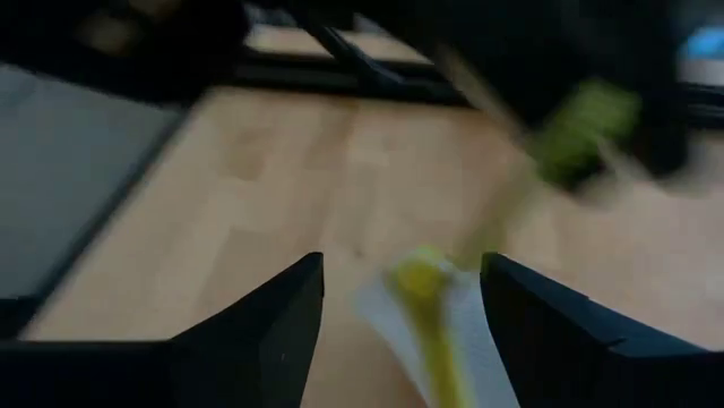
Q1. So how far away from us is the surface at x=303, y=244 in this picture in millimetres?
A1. 335 millimeters from the camera.

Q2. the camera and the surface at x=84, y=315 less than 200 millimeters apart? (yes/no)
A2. No

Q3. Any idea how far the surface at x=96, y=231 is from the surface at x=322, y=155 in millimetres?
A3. Just about 230 millimeters.

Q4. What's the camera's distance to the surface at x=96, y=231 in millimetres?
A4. That's 341 millimeters.

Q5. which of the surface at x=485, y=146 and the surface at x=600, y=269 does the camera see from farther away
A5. Farther: the surface at x=485, y=146

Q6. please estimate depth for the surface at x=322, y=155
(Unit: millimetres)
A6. I'd estimate 412 millimeters.

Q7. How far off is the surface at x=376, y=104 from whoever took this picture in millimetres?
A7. Depth: 476 millimeters.

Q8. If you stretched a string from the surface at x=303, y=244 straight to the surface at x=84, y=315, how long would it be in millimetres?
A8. It comes to 181 millimeters.

